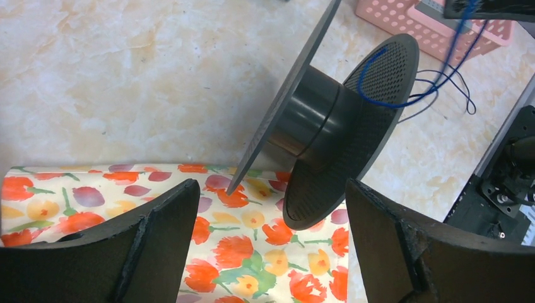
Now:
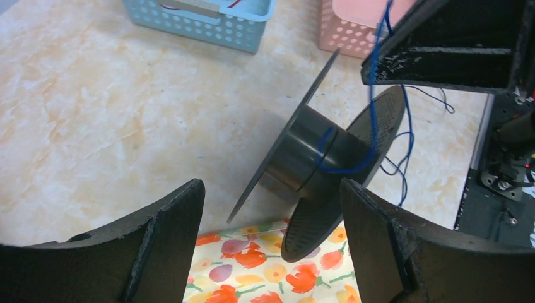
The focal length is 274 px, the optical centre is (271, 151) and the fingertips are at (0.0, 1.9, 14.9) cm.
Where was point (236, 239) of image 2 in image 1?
[223, 176]
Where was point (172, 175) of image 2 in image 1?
[174, 98]
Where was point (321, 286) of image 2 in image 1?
[295, 244]
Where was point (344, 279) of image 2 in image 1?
[319, 243]
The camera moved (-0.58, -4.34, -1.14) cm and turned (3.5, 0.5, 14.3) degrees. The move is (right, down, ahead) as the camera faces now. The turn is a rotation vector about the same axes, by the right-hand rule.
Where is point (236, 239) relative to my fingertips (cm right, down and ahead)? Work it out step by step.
In image 1: (223, 176)
Lens distortion: small
Without the rotation = (223, 176) rotated by (-3.5, -0.5, -14.3) degrees = (230, 204)
Parallax in y = 204 - 239 = -35 px
Pixels from centre = 204 - 151 = 53 px
Depth = (focal length * move down - pixels from centre * move ahead) / parallax = (274 * (-4.34) - 53 * (-1.14)) / (-35) = (-1189.16 - (-60.42)) / (-35) = -1128.74 / (-35) = 32.2 cm
Right of the camera = (x - centre x) * depth / focal length = (236 - 271) * 32.2 / 274 = -4.1 cm
Down from the camera = (y - centre y) * depth / focal length = (239 - 151) * 32.2 / 274 = 10.3 cm
Offset = (right, down, depth) - fingertips = (-4.1, 10.3, 32.2) - (0.0, 1.9, 14.9) = (-4.1, 8.4, 17.3) cm
Would the fingertips close on that exact spot? no
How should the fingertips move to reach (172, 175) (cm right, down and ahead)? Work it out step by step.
In image 1: (174, 98)
Lens distortion: small
Without the rotation = (174, 98) rotated by (-3.5, -0.5, -14.3) degrees = (164, 141)
Parallax in y = 141 - 175 = -34 px
Pixels from centre = 141 - 151 = -10 px
Depth = (focal length * move down - pixels from centre * move ahead) / parallax = (274 * (-4.34) - (-10) * (-1.14)) / (-34) = (-1189.16 - 11.4) / (-34) = -1200.56 / (-34) = 35.3 cm
Right of the camera ~ -12.9 cm
Down from the camera ~ 3.0 cm
Offset = (right, down, depth) - fingertips = (-12.9, 3.0, 35.3) - (0.0, 1.9, 14.9) = (-12.9, 1.1, 20.4) cm
Would the fingertips close on that exact spot? no
